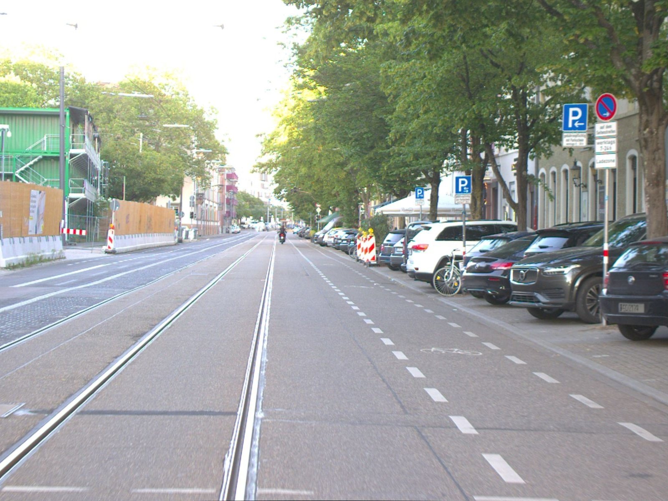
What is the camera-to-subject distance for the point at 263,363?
1587 cm

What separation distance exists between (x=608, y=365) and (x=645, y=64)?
6.56 meters

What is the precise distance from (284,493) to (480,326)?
50.0 ft

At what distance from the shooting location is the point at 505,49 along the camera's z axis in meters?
30.2

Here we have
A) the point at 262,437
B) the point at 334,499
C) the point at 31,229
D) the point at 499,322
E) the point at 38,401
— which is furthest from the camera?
the point at 31,229

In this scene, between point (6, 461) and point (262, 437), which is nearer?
point (6, 461)

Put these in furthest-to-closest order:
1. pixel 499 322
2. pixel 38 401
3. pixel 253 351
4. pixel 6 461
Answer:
pixel 499 322 → pixel 253 351 → pixel 38 401 → pixel 6 461

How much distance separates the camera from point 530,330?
72.1 ft

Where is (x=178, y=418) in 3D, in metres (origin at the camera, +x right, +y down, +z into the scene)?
(-1.24, 1.33, 11.33)

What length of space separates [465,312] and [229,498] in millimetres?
19222

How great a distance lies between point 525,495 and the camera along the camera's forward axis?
8.46 m

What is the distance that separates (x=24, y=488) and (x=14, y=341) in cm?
1010

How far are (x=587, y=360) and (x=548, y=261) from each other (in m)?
5.61

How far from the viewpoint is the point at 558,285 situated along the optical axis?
22.5 m

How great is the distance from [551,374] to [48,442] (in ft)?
24.4

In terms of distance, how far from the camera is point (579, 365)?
17.2m

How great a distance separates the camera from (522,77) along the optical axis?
31623 mm

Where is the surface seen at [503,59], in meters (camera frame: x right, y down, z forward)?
(3.74, -4.21, 31.67)

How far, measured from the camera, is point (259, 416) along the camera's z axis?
11.5 m

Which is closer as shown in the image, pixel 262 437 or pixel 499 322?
pixel 262 437

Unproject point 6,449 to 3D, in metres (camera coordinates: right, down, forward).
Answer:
(-2.21, 1.33, 9.61)

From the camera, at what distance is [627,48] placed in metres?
25.4

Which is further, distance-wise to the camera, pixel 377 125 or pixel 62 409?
pixel 377 125
